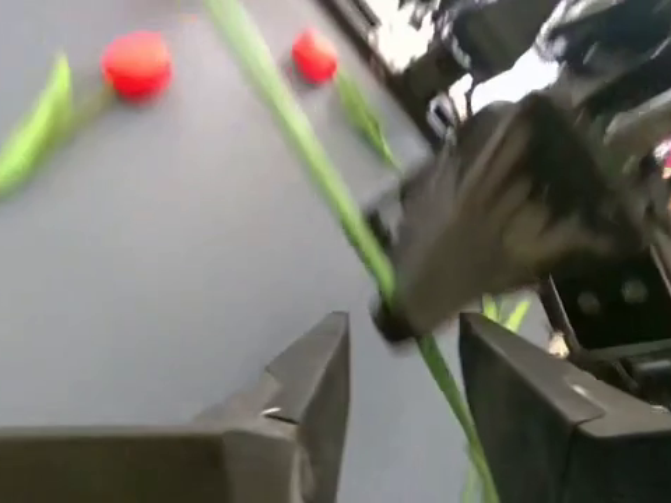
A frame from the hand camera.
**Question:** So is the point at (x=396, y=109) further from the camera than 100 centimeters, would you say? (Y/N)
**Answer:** N.

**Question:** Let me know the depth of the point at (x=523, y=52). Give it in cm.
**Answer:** 45.7 centimeters.

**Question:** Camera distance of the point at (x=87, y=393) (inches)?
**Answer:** 9.2 inches.

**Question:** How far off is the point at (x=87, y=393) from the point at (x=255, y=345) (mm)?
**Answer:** 101 millimeters.

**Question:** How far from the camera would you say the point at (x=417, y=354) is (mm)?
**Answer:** 410 millimeters.

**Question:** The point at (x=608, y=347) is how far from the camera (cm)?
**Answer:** 17.4 centimeters.

